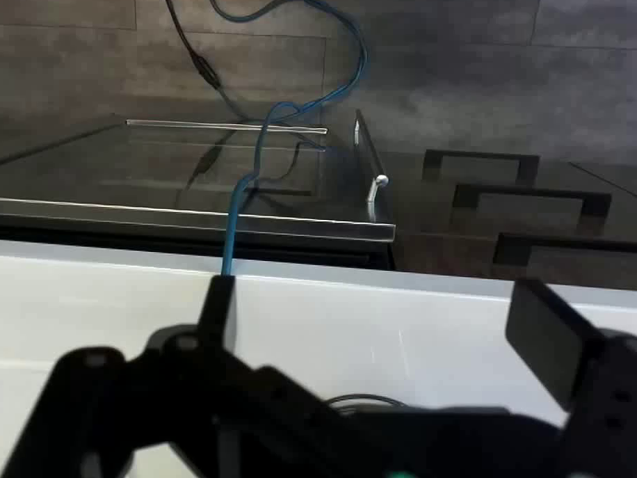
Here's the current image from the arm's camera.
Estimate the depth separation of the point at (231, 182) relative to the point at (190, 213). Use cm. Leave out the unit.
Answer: 12.4
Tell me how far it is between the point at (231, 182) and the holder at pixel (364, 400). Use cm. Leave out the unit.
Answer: 29.2
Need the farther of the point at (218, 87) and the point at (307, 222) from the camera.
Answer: point at (218, 87)
